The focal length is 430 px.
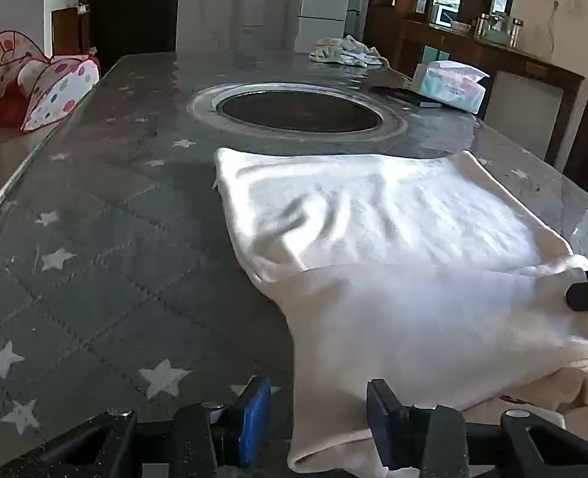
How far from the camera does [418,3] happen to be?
3650 millimetres

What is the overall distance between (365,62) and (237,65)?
0.330 metres

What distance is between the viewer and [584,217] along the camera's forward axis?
0.402 meters

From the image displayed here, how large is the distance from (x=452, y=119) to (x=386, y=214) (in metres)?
0.417

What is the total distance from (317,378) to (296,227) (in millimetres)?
140

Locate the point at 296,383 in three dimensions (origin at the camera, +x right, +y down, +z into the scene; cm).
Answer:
(0.1, 6.1, 17.3)

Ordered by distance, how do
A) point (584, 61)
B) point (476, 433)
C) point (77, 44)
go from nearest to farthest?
1. point (476, 433)
2. point (584, 61)
3. point (77, 44)

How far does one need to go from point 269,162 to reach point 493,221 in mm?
208

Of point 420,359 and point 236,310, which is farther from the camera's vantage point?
point 236,310

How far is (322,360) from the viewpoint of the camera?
17.7 centimetres

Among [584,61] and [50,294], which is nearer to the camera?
[50,294]

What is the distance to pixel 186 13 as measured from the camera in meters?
3.833

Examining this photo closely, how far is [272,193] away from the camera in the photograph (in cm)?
33.9

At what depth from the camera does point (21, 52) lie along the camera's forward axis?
9.043 feet

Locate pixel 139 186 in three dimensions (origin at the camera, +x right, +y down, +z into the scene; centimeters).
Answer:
(-13.4, -4.7, 34.9)

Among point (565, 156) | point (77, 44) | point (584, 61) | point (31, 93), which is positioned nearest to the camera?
point (584, 61)

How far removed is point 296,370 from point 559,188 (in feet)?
1.501

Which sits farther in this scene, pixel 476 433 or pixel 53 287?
pixel 53 287

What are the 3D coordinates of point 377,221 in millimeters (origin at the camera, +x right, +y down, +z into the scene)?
(62, -13, 314)

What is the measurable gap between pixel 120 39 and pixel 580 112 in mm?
4135

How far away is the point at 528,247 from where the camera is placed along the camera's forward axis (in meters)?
0.313

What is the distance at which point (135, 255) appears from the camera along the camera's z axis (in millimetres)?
265

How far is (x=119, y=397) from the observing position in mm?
174
